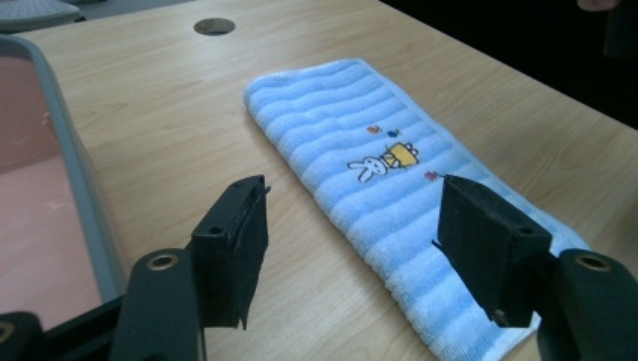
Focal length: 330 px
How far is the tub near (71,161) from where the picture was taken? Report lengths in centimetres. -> Maybe 12.7 cm.
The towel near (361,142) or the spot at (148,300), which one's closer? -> the spot at (148,300)
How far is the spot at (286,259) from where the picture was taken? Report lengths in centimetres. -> 20.3 cm, roughly.
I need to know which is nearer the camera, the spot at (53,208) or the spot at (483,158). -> the spot at (53,208)
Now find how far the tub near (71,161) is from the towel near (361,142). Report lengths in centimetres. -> It comes to 18.2 cm.
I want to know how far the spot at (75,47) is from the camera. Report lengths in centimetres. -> Depth: 34.7 cm.
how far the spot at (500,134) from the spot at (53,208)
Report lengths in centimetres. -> Roughly 35.5 cm in a straight line.
